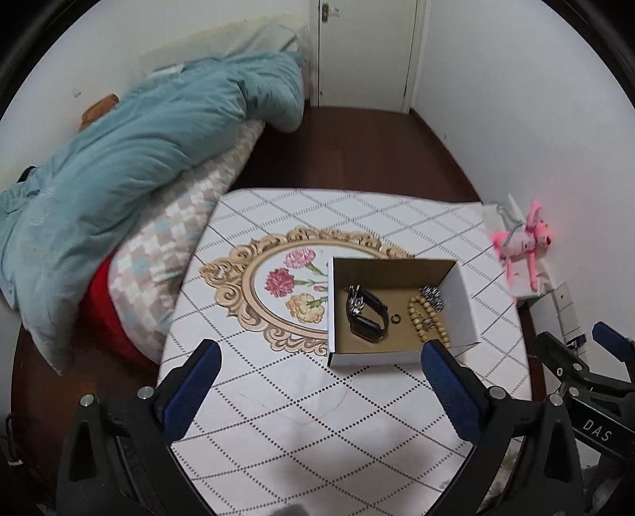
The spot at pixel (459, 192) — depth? 122.7 centimetres
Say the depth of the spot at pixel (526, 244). 63.3 centimetres
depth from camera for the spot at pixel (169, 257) 36.9 centimetres
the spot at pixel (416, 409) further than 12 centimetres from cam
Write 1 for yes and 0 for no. 1
